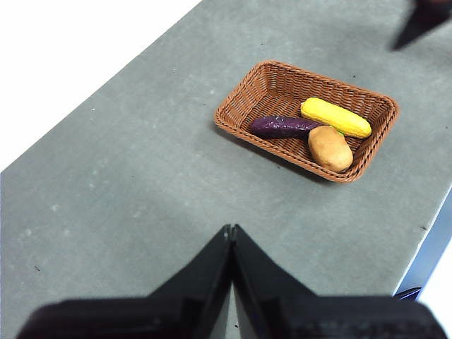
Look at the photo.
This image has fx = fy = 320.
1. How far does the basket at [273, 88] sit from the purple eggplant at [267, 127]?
approx 15.0 cm
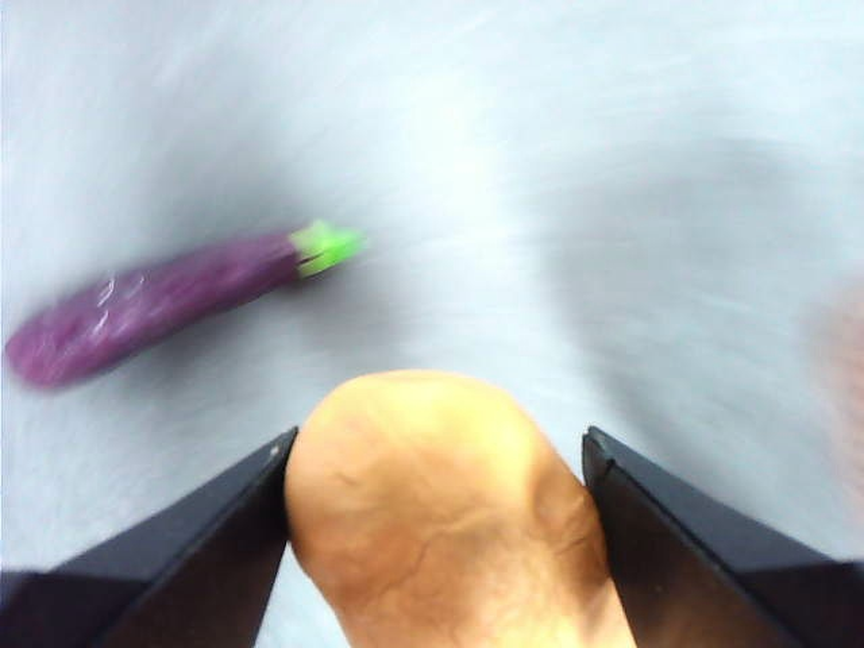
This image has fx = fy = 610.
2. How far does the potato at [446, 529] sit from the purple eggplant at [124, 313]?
approx 23.2 cm
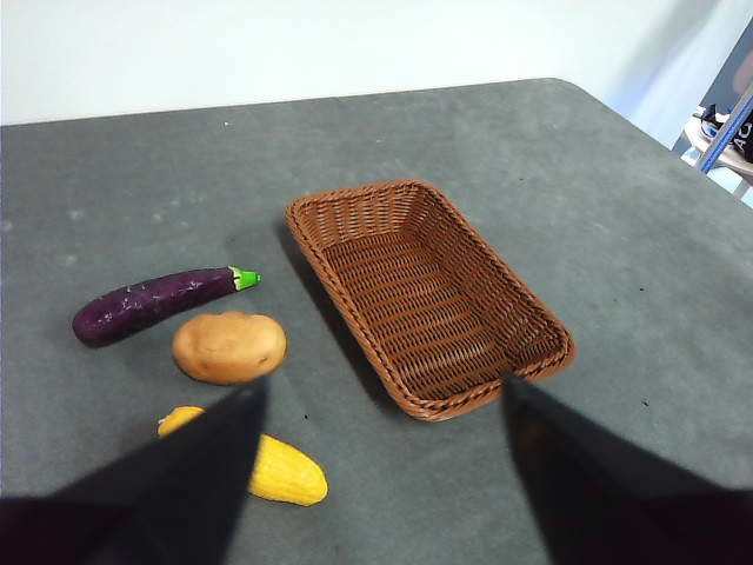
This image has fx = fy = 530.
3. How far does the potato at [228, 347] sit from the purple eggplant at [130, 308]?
approx 10.4 cm
